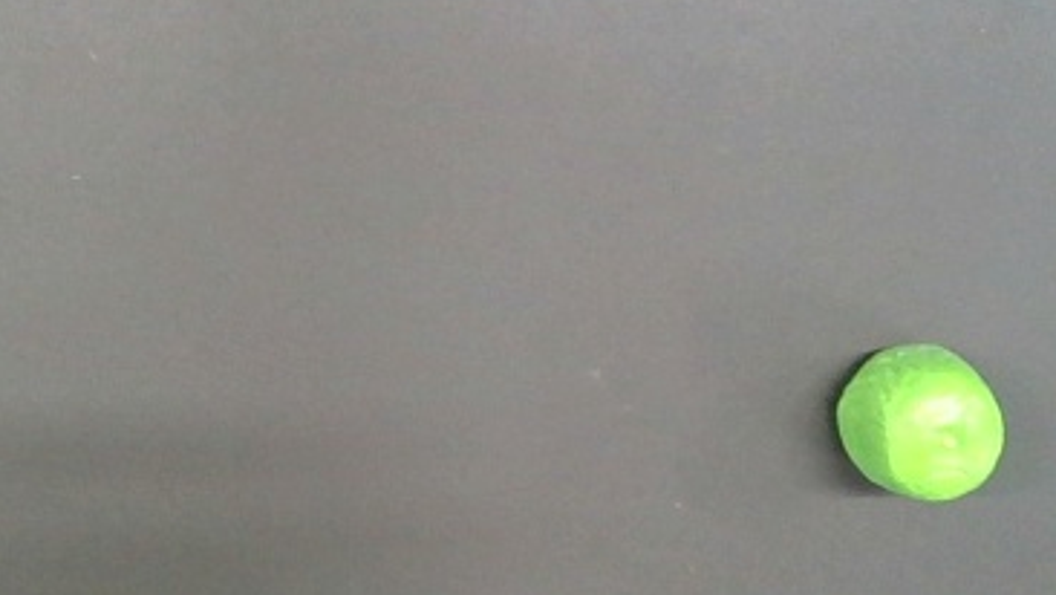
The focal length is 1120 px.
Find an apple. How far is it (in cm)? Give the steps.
Position in the image: (918, 423)
Edge pixels: (920, 345), (920, 501)
Apparent size = 501 - 345 = 156 px
True size ≈ 7.9 cm
Depth = focal length * true size / apparent size = 1120 * 7.9 / 156 = 56.7 cm
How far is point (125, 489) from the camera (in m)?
0.607
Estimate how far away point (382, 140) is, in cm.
57.4
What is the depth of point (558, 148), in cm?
57.2
